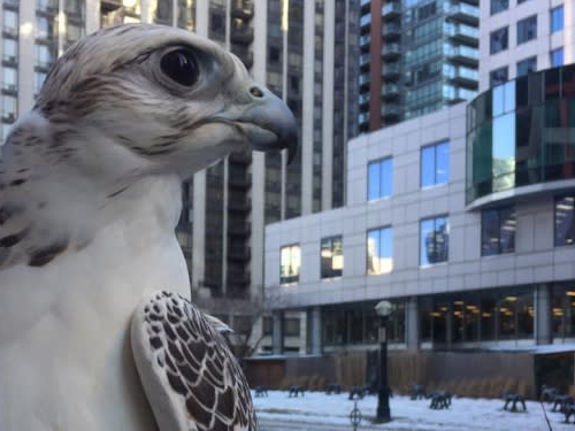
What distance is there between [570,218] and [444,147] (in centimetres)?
867

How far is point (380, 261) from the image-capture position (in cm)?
5107

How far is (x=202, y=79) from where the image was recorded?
60.7 inches

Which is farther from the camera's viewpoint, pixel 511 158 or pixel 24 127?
pixel 511 158

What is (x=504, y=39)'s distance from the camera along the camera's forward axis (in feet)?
213

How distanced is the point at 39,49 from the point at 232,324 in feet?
97.9

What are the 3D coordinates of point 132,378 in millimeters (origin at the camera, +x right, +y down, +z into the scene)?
(-235, 249, 1416)

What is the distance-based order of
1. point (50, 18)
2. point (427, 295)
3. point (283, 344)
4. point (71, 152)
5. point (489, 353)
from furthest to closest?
point (50, 18), point (283, 344), point (427, 295), point (489, 353), point (71, 152)

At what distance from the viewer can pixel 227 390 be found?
1464 mm

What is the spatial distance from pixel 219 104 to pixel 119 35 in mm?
198

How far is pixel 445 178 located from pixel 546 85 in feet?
28.2

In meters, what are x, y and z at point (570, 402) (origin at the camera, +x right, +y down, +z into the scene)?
(7.56, 5.01, 25.44)

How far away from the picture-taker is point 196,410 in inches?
55.1

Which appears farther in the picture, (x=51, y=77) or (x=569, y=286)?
(x=569, y=286)

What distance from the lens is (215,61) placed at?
5.16ft

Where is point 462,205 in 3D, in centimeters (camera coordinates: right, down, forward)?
(853, -50, 4614)

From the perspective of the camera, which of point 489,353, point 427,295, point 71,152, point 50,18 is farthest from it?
point 50,18

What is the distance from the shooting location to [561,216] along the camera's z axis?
41213mm

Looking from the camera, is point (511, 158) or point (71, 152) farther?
point (511, 158)

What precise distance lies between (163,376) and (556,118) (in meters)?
40.3

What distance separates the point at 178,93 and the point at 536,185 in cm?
4043

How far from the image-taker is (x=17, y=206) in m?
1.45

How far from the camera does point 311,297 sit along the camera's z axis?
183 feet
